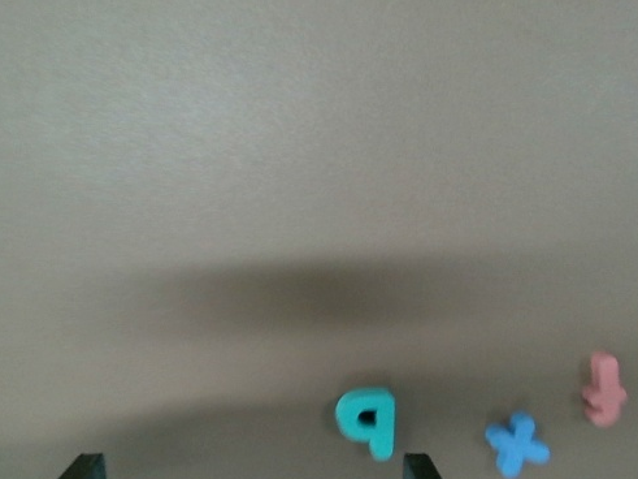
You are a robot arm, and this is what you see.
Prompt: Estimate how far from the lens pixel column 455, row 63 is. A rough figure will do. Reply in plain English.
Response: It's 22 cm away.

Prompt: Report the point-to-point distance between pixel column 87, row 245 and pixel column 231, row 59. A rough figure will do. Reply in plain English.
Response: About 10 cm apart.

Prompt: What is the depth value of pixel column 498, row 139? A rough figure will do. Reply in plain English.
Response: Its depth is about 23 cm.

Prompt: Can you tell how far pixel column 231, row 59 is from the camera? A rough figure will do. Reply in plain English.
Response: That's 21 cm.

